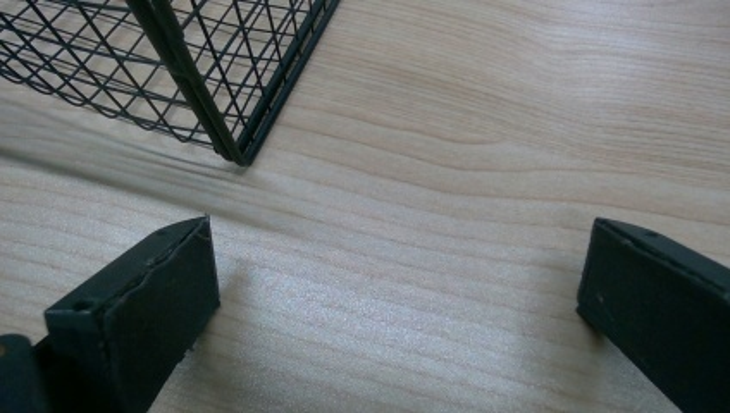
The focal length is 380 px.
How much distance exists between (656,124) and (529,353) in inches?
3.47

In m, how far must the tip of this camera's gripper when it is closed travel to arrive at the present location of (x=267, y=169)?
0.04

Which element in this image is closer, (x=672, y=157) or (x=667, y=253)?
(x=667, y=253)

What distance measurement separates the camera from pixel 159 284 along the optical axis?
0.208 feet

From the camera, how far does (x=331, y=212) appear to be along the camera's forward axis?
4.20 inches

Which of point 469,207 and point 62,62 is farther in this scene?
point 62,62

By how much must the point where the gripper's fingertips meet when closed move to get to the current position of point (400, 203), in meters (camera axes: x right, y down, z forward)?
(0.001, -0.007, -0.005)

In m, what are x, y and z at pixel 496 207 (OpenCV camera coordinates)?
(0.038, 0.000, 0.107)

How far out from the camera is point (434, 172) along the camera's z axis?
0.11 meters

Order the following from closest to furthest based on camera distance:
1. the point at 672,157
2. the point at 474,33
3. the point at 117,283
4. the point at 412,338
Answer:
the point at 117,283, the point at 412,338, the point at 672,157, the point at 474,33

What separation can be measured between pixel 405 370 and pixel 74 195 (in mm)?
106

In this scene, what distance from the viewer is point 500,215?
0.11 meters

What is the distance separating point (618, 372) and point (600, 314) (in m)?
0.02

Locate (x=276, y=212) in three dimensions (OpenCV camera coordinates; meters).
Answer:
(-0.025, 0.002, 0.107)

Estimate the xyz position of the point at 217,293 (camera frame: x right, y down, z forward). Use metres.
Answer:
(-0.035, 0.021, 0.090)

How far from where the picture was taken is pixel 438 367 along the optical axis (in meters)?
0.09

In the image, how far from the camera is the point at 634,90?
127 mm

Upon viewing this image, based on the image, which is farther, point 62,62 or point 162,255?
point 62,62

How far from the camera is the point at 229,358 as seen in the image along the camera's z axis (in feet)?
0.29

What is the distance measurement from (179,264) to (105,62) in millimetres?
108

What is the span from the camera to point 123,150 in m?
0.12

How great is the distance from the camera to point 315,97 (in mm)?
126

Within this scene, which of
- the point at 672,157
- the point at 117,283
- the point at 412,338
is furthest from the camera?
the point at 672,157

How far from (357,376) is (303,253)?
0.110 ft

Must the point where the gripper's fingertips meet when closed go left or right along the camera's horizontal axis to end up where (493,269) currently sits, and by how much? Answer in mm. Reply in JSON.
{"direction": "right", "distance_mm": 25}

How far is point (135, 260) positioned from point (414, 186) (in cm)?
7.3

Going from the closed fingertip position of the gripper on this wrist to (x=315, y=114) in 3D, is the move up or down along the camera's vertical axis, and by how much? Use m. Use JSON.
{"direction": "up", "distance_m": 0.037}
